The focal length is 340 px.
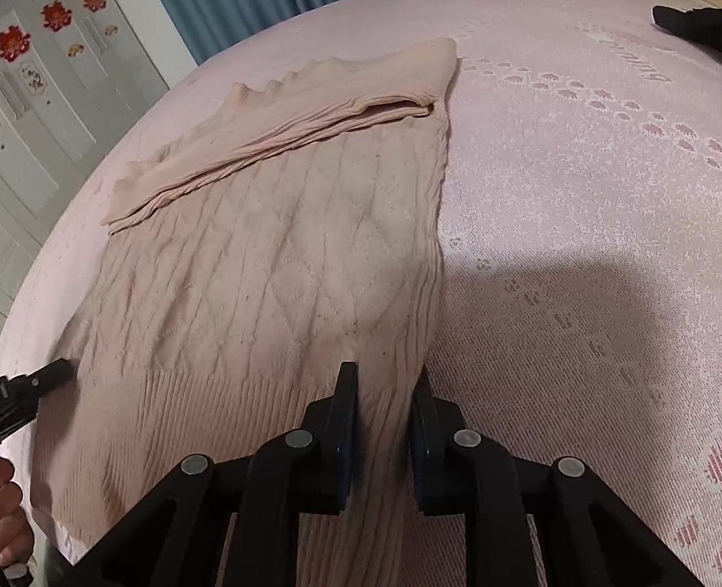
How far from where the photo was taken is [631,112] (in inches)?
6.35

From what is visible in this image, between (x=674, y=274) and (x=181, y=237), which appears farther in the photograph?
(x=181, y=237)

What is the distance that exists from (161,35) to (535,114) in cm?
255.7

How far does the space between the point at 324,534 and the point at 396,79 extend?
0.29 meters

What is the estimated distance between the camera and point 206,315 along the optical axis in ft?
0.55

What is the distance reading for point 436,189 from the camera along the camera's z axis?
167mm

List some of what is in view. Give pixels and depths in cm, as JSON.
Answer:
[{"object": "pink bed", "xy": [597, 242], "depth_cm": 12.2}, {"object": "beige knitted sweater", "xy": [277, 254], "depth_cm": 17.6}]

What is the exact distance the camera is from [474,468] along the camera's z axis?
6.6 centimetres

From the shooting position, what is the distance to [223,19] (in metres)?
1.44

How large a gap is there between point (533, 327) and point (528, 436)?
0.135 feet

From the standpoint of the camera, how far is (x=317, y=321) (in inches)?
5.59

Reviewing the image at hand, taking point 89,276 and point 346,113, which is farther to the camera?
point 89,276

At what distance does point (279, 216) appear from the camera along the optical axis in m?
0.20

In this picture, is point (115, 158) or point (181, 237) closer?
point (181, 237)

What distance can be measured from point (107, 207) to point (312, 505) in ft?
1.81

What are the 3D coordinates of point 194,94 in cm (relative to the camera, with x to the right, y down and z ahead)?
(-41.1, -47.4, 65.0)

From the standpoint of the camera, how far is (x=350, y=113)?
22.1 centimetres

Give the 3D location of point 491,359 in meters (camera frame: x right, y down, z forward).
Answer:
(0.046, 0.024, 0.114)
